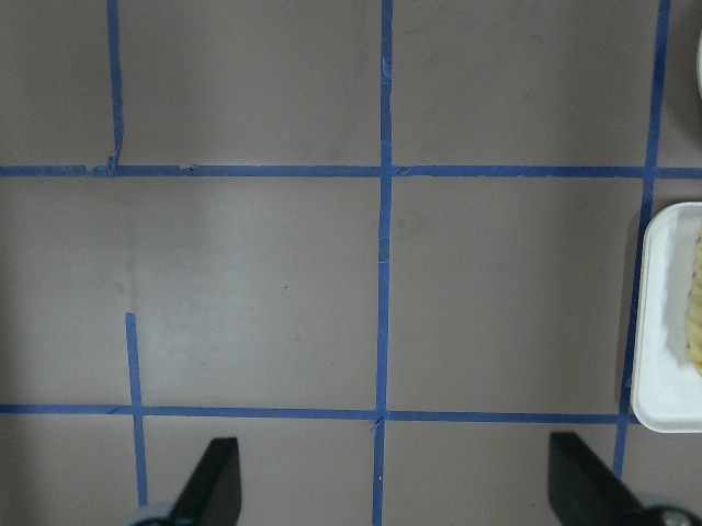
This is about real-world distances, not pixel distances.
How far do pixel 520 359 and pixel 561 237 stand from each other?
12.4cm

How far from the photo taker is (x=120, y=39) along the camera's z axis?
0.451 m

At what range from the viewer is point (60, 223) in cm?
47.9

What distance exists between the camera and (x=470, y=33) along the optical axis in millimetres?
443

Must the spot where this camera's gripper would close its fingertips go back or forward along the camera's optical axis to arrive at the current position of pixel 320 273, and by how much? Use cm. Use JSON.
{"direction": "forward", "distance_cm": 32.3}

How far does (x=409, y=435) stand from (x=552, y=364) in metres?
0.157

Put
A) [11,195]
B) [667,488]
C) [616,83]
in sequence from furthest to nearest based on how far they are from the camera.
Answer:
[667,488] → [11,195] → [616,83]

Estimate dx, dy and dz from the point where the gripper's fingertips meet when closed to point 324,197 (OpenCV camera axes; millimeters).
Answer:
(-42, -117, 311)

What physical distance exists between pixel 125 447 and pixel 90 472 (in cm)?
5.0

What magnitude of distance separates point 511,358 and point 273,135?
31.0 cm

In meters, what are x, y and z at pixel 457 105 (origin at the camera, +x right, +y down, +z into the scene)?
(0.090, -0.138, 0.454)

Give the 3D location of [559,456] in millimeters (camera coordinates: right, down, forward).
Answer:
(55, 54, 138)

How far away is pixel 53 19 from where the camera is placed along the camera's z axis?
0.450m

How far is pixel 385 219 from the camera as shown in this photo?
18.60 inches

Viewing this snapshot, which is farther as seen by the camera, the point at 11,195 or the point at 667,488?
the point at 667,488

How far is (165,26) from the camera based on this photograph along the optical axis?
44.8cm

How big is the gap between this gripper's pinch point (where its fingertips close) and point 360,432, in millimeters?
367

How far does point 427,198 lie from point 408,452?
255mm

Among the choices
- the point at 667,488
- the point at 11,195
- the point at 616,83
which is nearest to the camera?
the point at 616,83

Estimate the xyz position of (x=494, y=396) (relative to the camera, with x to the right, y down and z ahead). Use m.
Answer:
(0.134, 0.135, 0.499)

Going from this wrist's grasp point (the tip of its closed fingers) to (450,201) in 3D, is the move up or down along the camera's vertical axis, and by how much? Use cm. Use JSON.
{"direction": "up", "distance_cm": 11.4}

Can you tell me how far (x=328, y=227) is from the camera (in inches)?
18.70

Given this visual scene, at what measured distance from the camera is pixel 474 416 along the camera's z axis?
1.650 ft

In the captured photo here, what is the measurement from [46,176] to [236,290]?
20.5 cm

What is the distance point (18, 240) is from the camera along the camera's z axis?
1.584 ft

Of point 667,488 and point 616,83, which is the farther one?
point 667,488

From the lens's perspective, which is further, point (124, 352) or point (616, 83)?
point (124, 352)
